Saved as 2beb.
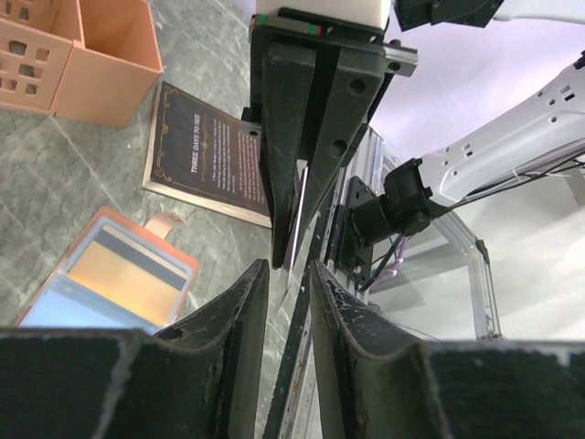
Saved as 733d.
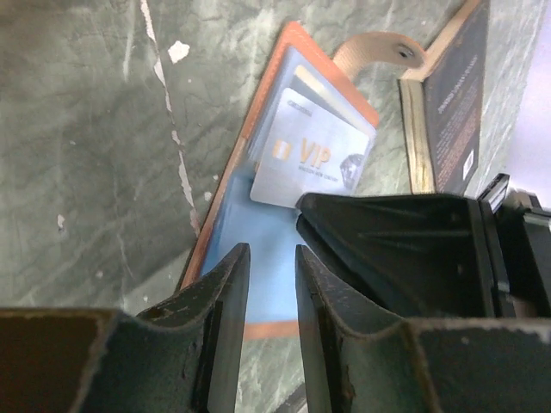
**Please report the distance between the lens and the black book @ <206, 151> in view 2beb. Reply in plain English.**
From where the picture was taken, the black book @ <206, 151> in view 2beb is about 40.8 centimetres away.

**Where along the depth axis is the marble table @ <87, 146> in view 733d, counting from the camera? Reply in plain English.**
The camera is separated from the marble table @ <87, 146> in view 733d by 11.2 centimetres.

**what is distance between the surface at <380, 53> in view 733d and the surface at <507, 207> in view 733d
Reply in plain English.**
The distance from the surface at <380, 53> in view 733d to the surface at <507, 207> in view 733d is 9.9 centimetres.

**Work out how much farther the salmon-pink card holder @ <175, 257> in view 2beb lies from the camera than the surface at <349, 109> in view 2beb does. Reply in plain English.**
Taking the surface at <349, 109> in view 2beb as the reference, the salmon-pink card holder @ <175, 257> in view 2beb is farther away by 17.3 centimetres.

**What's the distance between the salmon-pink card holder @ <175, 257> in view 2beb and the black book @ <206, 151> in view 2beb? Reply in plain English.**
The Euclidean distance from the salmon-pink card holder @ <175, 257> in view 2beb to the black book @ <206, 151> in view 2beb measures 13.4 centimetres.

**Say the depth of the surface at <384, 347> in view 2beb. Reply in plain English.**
From where the picture was taken, the surface at <384, 347> in view 2beb is about 6.6 centimetres away.

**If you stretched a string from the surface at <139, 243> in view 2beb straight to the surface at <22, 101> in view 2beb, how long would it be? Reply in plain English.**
Straight-line distance, the surface at <139, 243> in view 2beb to the surface at <22, 101> in view 2beb: 15.1 centimetres.

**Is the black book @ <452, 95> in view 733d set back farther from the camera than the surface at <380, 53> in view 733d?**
Yes.

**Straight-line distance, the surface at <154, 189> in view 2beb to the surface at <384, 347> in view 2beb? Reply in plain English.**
The 3D distance between the surface at <154, 189> in view 2beb and the surface at <384, 347> in view 2beb comes to 33.2 centimetres.

